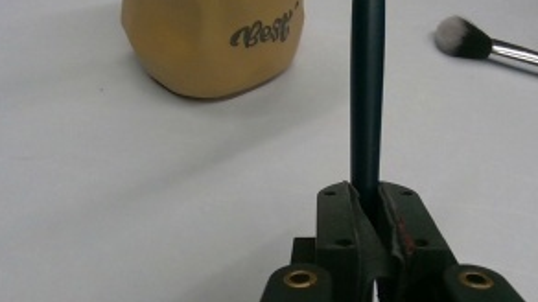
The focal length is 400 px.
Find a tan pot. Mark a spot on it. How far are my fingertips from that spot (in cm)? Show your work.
Where the fingertips would meet: pixel (359, 226), depth ≈ 11.4 cm
Tan pot: pixel (210, 34), depth ≈ 16.1 cm
Forward = object depth − fingertip depth = 16.1 − 11.4 = 4.7 cm
Right of the fingertips ≈ -5.6 cm
Down from the fingertips ≈ -7.4 cm
Distance = √(forward² + right² + down²) = √(4.7² + (-5.6)² + (-7.4)²) = 10.4 cm
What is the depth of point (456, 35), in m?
0.25
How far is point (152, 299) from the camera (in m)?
0.13
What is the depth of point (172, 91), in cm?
18.9
